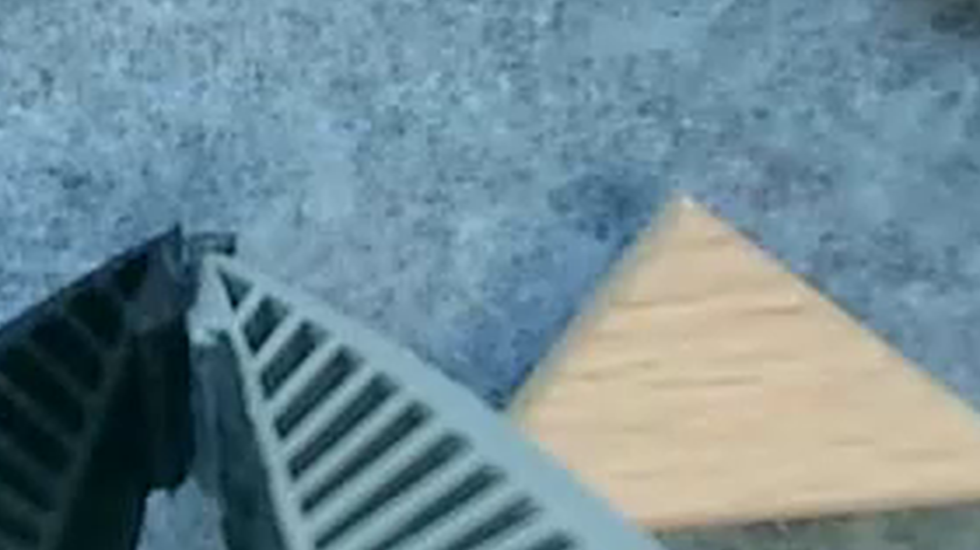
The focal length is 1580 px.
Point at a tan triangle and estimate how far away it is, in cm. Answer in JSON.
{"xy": [715, 390], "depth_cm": 11.5}
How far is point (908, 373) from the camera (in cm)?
11.4
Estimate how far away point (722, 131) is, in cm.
12.3
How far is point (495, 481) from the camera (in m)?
0.095
